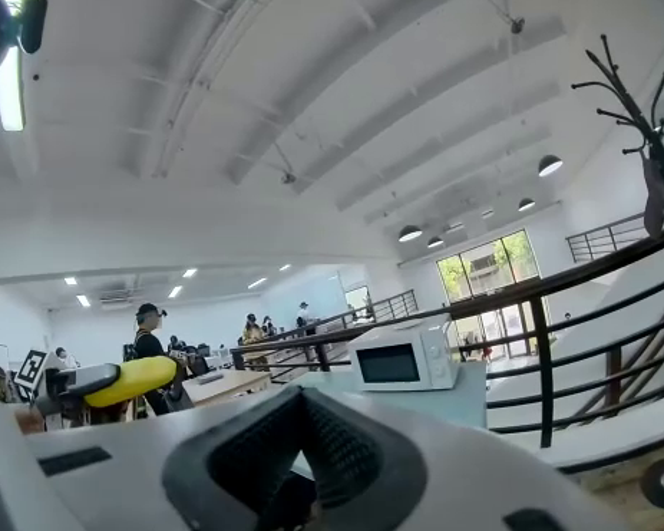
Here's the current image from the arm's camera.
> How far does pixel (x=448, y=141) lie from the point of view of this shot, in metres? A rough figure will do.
The camera is 3.91 metres from pixel (x=448, y=141).
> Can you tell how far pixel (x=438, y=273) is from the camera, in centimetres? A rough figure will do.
That's 720 centimetres.
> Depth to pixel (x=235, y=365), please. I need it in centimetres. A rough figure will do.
I'd estimate 234 centimetres.
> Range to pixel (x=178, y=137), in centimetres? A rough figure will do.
I'd estimate 182 centimetres.
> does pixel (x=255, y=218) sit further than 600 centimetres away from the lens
No.
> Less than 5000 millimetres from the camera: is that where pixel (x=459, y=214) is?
No.
